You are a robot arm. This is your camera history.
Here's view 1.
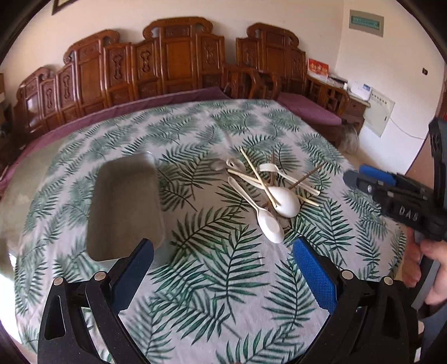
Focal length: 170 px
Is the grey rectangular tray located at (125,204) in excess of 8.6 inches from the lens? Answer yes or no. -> Yes
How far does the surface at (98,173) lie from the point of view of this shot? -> 10.4 inches
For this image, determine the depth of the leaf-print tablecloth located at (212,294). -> 7.7 inches
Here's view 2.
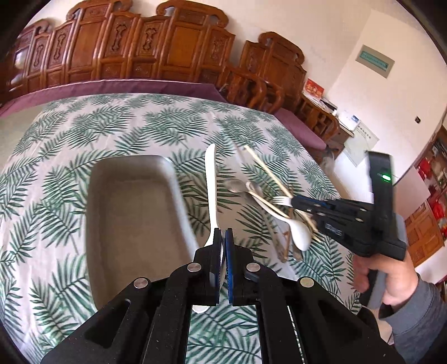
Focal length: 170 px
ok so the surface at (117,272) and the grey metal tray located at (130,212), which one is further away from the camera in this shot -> The grey metal tray located at (130,212)
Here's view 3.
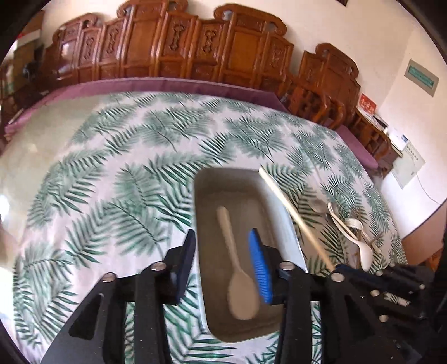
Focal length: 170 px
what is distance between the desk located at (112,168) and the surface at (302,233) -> 13.7 inches
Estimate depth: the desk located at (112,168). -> 10.0 inches
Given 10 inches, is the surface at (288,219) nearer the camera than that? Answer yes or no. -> Yes
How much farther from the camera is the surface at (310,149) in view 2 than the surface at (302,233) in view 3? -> 32.4 inches
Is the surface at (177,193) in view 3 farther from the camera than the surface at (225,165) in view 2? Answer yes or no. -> No
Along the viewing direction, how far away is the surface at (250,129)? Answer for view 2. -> 21.2 inches
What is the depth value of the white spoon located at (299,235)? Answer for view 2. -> 10.9 inches
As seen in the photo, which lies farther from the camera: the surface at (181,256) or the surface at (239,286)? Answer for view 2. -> The surface at (181,256)
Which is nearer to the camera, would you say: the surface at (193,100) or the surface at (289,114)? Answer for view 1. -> The surface at (289,114)
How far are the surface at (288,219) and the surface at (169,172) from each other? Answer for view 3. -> 7.9 inches
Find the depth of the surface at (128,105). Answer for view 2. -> 15.8 inches
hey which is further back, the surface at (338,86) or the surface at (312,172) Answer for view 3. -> The surface at (338,86)
